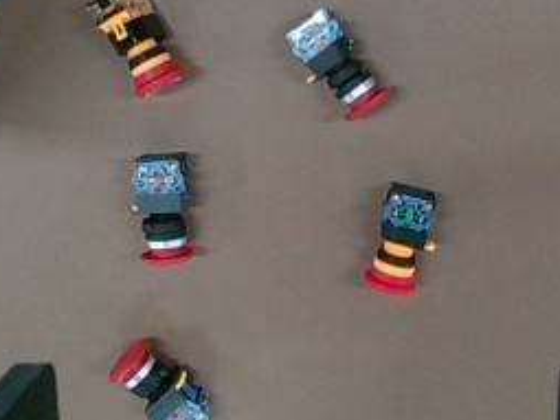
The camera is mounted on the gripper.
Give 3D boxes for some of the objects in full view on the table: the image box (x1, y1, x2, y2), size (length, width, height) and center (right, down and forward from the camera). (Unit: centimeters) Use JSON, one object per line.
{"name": "small toy figure", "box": [285, 9, 391, 121], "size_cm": [7.9, 3.7, 2.1], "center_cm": [4.1, -10.2, 60.1]}
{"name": "small toy figure", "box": [132, 152, 193, 266], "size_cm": [8.2, 3.8, 2.1], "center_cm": [-8.4, -0.3, 64.4]}

